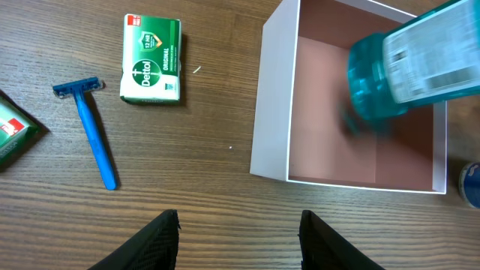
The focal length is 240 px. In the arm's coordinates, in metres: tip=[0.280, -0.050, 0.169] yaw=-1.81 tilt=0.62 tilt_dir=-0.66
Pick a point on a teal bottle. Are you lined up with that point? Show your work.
Teal bottle: at (414, 64)
Spot straight below the gripper: (193, 182)
Gap right in the image ≈ 0.147 m
Gap up in the image ≈ 0.097 m
Image right, in the arm's axes = (cos(yaw), sin(yaw)) = (cos(-1.81), sin(-1.81)) = (-0.237, -0.972)
Image up, in the arm's axes = (-sin(yaw), cos(yaw)) = (0.972, -0.237)
Move = gap right · image right + gap up · image up = 0.147 · (-0.237, -0.972) + 0.097 · (0.972, -0.237) = (0.059, -0.166) m
Target = tip + move = (0.280, -0.050) + (0.059, -0.166) = (0.339, -0.216) m
Distance to move = √(0.059² + (-0.166)²) = 0.176 m
Lined up (within 0.02 m)? 0.176 ≥ 0.02, so no
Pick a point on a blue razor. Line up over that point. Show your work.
Blue razor: at (73, 88)
Spot straight below the gripper: (193, 182)
Gap right in the image ≈ -0.119 m
Gap up in the image ≈ 0.091 m
Image right, in the arm's axes = (cos(yaw), sin(yaw)) = (cos(-1.81), sin(-1.81)) = (-0.237, -0.972)
Image up, in the arm's axes = (-sin(yaw), cos(yaw)) = (0.972, -0.237)
Move = gap right · image right + gap up · image up = -0.119 · (-0.237, -0.972) + 0.091 · (0.972, -0.237) = (0.117, 0.094) m
Target = tip + move = (0.280, -0.050) + (0.117, 0.094) = (0.397, 0.044) m
Distance to move = √(0.117² + 0.094²) = 0.150 m
Lined up before the move (within 0.02 m)? 0.150 ≥ 0.02, so no
